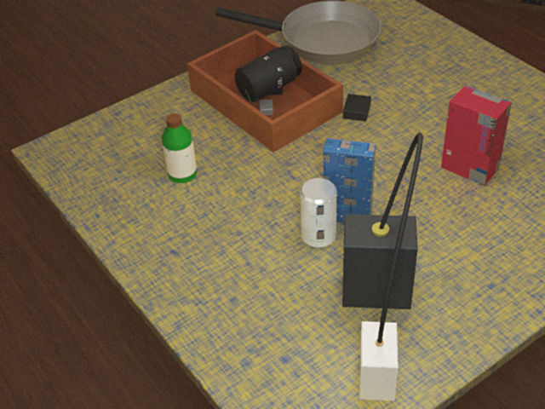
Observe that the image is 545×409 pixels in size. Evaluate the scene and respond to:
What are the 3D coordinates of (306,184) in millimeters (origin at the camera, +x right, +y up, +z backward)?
(62, 36, -1495)

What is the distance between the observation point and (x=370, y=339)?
127.9cm

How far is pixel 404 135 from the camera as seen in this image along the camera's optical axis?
177.2cm

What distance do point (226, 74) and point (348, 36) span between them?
12.93 inches

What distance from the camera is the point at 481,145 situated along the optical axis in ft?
5.211

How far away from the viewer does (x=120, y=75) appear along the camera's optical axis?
337.0 centimetres

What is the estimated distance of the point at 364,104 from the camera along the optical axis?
71.60 inches

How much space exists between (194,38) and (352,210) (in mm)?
2159

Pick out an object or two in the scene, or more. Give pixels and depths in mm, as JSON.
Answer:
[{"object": "can", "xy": [318, 212], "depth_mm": 1480}, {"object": "bottle", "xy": [178, 150], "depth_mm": 1633}]

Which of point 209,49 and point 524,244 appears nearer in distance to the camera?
point 524,244

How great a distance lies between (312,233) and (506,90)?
649 millimetres

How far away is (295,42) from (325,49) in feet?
0.266

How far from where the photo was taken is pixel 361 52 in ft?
6.417

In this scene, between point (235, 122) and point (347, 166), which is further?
point (235, 122)

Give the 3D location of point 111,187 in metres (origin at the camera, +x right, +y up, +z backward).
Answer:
(-0.328, 0.034, -1.694)

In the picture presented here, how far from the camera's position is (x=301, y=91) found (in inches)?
74.59

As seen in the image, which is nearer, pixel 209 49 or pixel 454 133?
pixel 454 133

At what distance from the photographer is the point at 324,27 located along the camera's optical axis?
2080 mm
